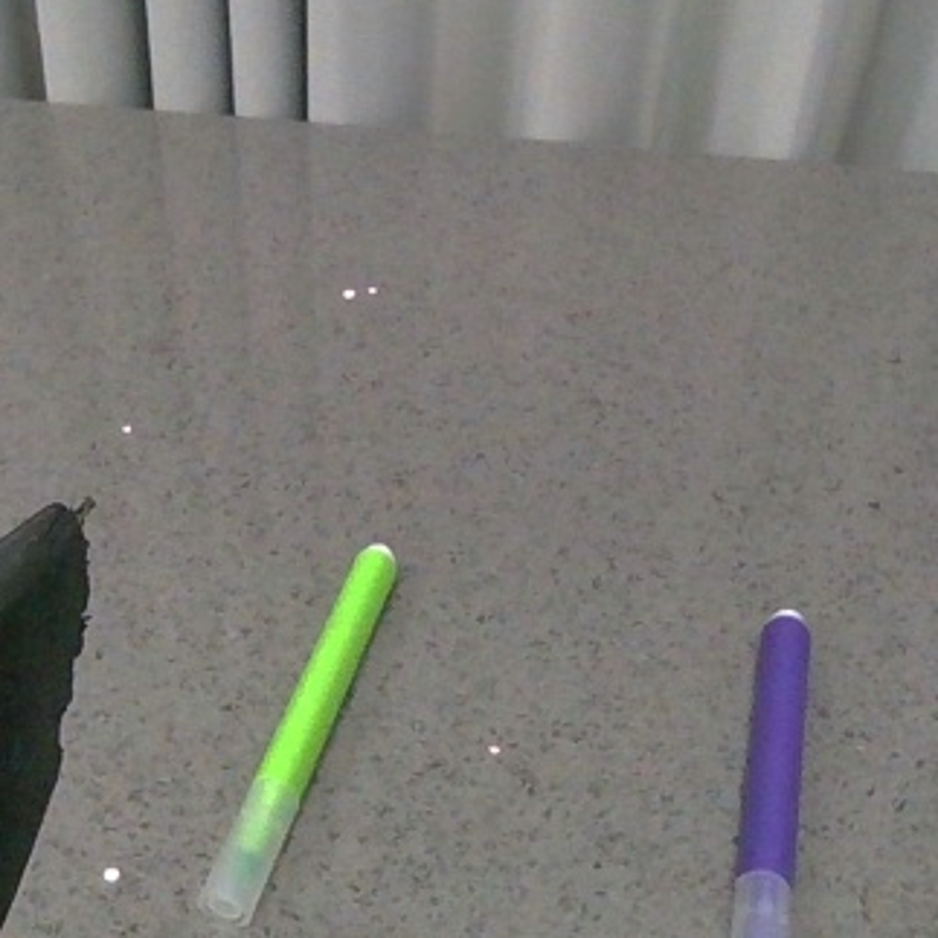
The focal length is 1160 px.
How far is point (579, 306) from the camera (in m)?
0.56
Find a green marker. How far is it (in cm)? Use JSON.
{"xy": [286, 773], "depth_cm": 33.4}
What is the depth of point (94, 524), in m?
0.43
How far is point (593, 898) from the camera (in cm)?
31.3
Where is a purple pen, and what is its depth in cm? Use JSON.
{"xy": [782, 672], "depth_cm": 37.0}
